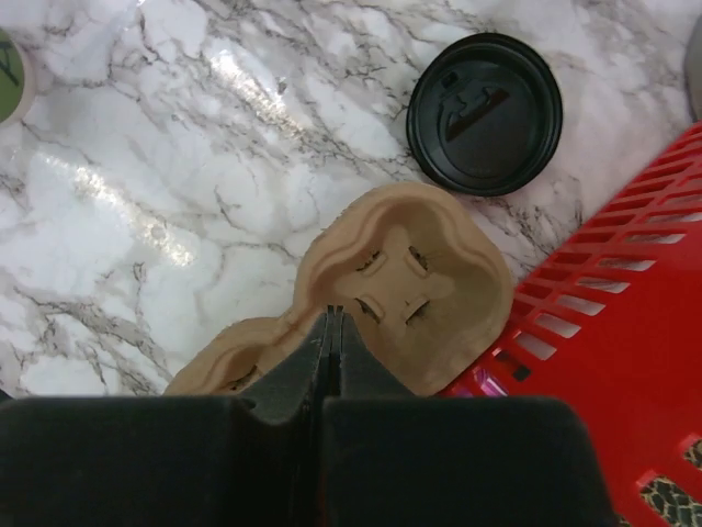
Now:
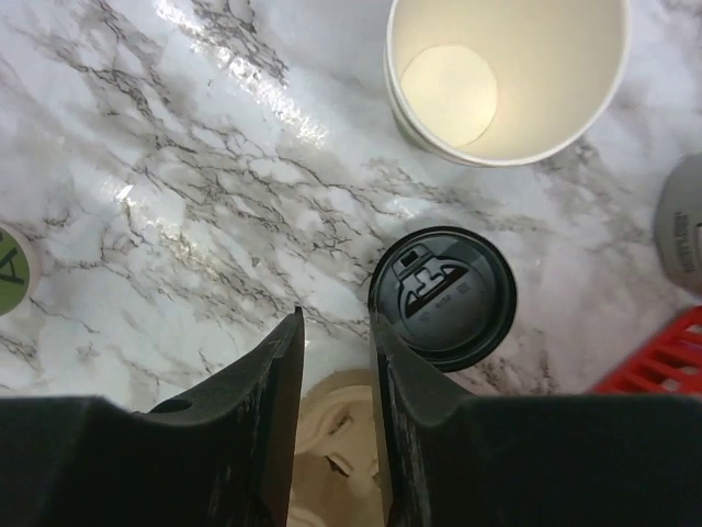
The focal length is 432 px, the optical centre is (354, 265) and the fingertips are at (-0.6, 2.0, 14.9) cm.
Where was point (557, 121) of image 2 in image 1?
out of view
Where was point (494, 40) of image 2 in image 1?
out of view
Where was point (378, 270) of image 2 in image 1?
[413, 100]
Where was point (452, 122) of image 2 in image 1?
out of view
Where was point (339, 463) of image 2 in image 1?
[371, 305]
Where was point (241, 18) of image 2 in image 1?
out of view
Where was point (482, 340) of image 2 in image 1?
[523, 170]
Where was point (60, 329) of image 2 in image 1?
[55, 160]
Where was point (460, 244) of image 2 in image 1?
[502, 65]
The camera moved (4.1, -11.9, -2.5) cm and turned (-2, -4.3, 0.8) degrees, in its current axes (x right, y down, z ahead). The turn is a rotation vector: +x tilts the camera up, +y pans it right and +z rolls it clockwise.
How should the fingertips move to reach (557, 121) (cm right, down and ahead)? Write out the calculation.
Match in image 1: out of view, so can't triangulate
Estimated depth ≈ 17.3 cm
Right of the camera = (x − centre x) × depth ÷ focal length = (557 − 354) × 17.3 ÷ 432 = 8.1 cm
Down from the camera = (y − centre y) × depth ÷ focal length = (121 − 265) × 17.3 ÷ 432 = -5.8 cm
Offset = (right, down, depth) − fingertips = (8.1, -5.8, 17.3) − (-0.6, 2.0, 14.9) = (8.7, -7.8, 2.4) cm
Is that point where the fingertips would close? no
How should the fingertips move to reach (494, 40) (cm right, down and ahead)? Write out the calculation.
Match in image 1: out of view, so can't triangulate
Estimated depth ≈ 22.9 cm
Right of the camera ≈ 7.5 cm
Down from the camera ≈ -12.1 cm
Offset = (right, down, depth) − fingertips = (7.5, -12.1, 22.9) − (-0.6, 2.0, 14.9) = (8.1, -14.1, 8.0) cm
Is that point where the fingertips would close? no
